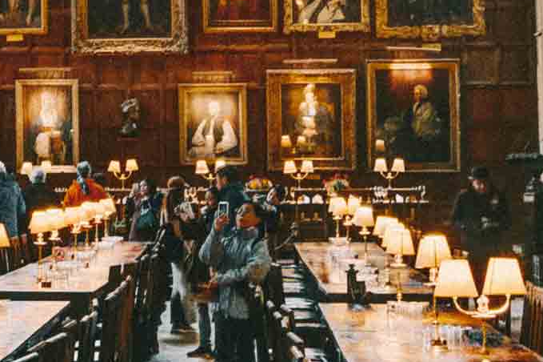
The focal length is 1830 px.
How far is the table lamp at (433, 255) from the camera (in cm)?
973.4
